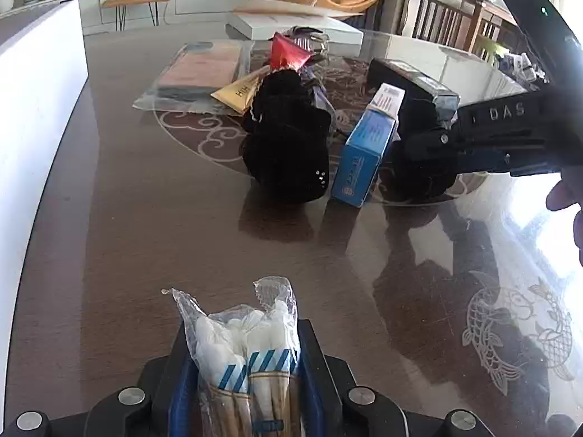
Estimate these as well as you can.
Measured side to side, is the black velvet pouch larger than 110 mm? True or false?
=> false
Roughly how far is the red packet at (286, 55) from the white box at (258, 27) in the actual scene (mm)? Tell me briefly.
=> It comes to 211 mm.
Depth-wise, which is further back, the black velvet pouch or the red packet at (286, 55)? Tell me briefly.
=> The farther one is the red packet.
